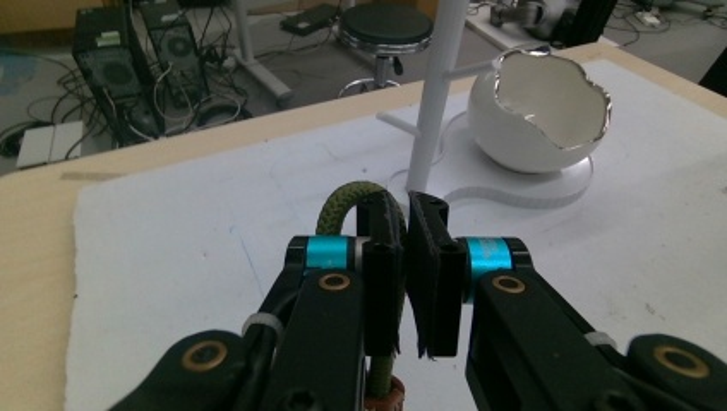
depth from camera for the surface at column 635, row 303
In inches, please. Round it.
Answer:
12 inches
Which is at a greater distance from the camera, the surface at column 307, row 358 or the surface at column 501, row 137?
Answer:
the surface at column 501, row 137
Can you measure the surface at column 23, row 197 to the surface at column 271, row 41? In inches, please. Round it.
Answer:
77 inches
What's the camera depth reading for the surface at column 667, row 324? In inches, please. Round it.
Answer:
12 inches
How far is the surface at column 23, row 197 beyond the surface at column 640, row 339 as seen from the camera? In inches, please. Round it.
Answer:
12 inches
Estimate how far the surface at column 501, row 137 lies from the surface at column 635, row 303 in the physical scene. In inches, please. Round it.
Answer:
7 inches
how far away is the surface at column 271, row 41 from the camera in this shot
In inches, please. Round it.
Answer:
82 inches
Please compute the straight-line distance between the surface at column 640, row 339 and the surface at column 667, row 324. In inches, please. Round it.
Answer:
13 inches
